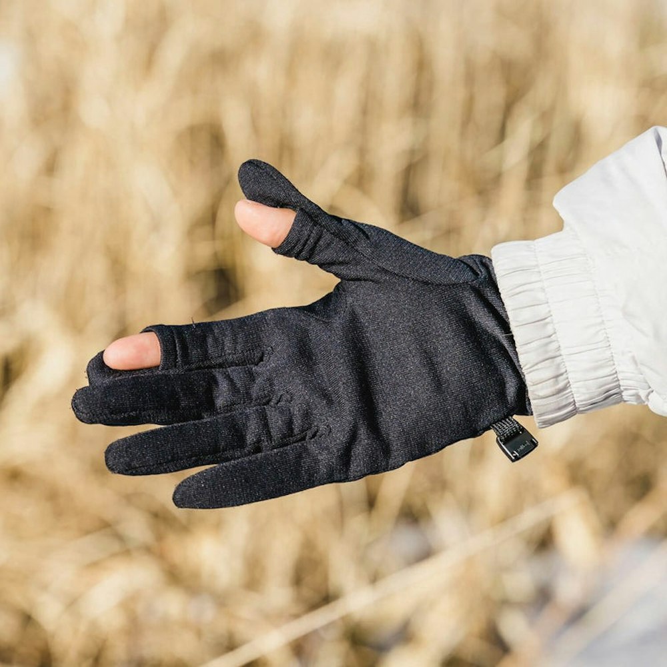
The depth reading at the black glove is 51.6 cm.
